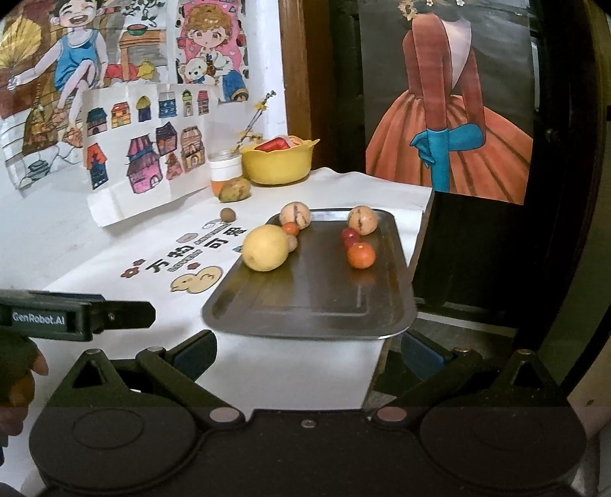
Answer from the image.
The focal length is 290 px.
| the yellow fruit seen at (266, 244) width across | 5.5 cm |
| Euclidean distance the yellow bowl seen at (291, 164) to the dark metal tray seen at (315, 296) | 44.8 cm |
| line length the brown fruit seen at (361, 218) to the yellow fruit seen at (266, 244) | 14.9 cm |
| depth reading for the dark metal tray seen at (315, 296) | 29.8 cm |
